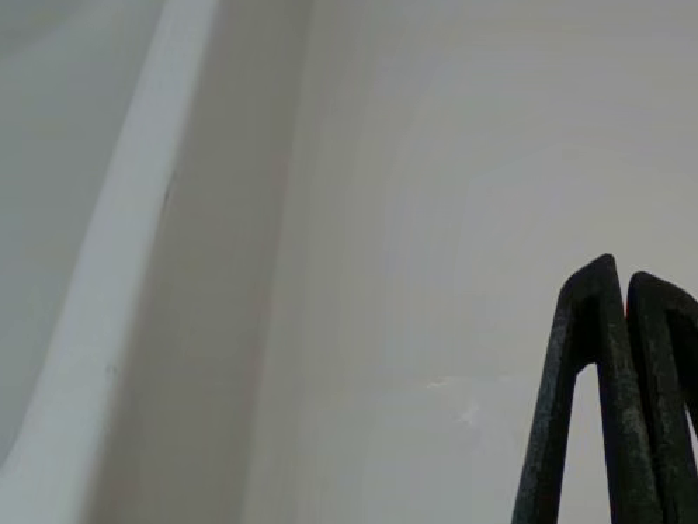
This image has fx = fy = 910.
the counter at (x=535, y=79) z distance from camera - 29.5 cm
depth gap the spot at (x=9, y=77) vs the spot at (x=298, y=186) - 11.7 cm
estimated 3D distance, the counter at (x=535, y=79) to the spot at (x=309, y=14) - 9.4 cm
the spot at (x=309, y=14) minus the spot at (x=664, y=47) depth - 5.7 cm
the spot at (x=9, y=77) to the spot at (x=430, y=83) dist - 18.9 cm
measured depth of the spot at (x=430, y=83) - 30.7 cm
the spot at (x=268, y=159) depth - 28.0 cm
